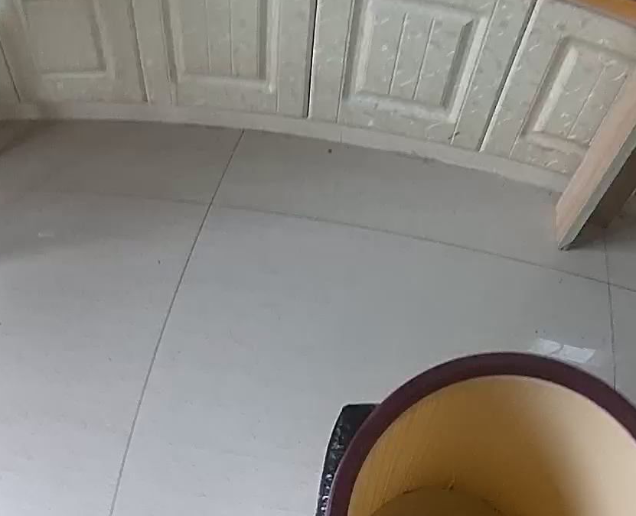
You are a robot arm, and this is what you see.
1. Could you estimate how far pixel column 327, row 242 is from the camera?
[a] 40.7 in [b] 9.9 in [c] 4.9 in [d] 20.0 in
a
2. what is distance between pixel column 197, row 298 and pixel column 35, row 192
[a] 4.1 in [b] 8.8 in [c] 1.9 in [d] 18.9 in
d
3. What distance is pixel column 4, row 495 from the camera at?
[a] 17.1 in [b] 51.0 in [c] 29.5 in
c
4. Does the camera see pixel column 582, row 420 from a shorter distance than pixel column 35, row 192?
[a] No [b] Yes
b
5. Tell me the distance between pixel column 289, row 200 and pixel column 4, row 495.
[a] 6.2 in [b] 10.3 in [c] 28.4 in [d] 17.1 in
c
